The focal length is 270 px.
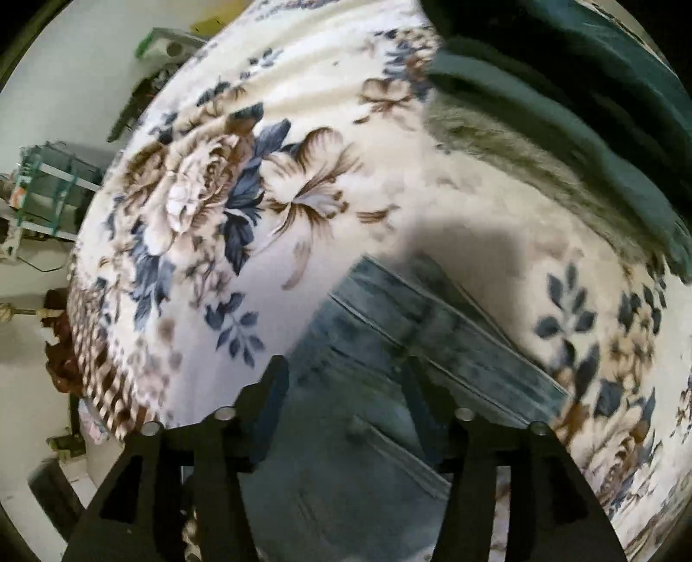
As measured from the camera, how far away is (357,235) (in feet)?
0.644

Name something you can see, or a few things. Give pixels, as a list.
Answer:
- pants (372, 432)
- dark green fleece garment (584, 130)

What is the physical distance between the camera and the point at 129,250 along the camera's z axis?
0.891ft

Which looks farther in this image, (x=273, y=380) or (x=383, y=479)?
(x=383, y=479)

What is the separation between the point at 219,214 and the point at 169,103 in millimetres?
319

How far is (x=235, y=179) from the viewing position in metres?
0.232

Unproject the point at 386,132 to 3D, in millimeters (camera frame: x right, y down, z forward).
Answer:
(38, -141, 200)

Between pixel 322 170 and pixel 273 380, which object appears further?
pixel 322 170

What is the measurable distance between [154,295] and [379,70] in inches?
13.72

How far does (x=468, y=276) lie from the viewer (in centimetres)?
17.5

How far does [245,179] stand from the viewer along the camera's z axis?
229 millimetres

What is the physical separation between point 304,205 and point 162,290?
0.180m

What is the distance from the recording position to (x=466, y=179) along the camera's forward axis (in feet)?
0.594

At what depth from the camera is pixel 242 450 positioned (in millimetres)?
63

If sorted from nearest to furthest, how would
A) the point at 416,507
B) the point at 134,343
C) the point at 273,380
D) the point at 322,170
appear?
the point at 273,380
the point at 416,507
the point at 322,170
the point at 134,343

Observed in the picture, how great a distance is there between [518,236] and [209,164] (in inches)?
12.21

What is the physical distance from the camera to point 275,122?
22.8 centimetres

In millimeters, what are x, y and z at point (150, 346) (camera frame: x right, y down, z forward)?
(-219, 60, 239)
